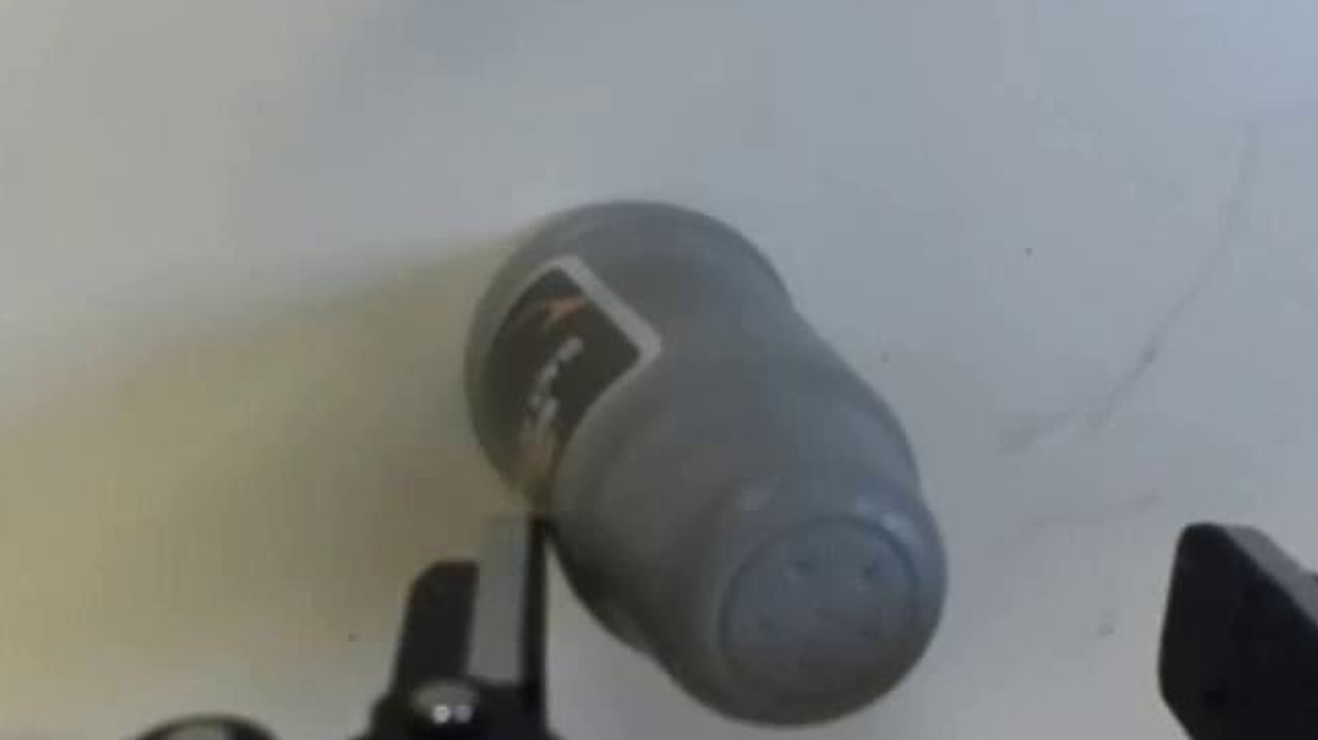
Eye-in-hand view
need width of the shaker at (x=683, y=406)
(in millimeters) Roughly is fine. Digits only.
34
